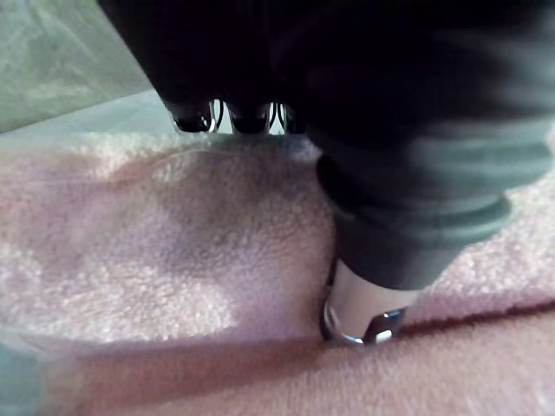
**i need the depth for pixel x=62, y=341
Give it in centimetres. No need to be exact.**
13 centimetres.

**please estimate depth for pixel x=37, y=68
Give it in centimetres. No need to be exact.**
13 centimetres.

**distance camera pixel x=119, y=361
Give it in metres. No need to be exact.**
0.11 metres.

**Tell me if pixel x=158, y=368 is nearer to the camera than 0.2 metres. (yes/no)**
Yes.

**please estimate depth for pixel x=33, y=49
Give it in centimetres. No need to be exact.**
12 centimetres.

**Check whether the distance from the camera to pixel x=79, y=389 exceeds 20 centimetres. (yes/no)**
No.

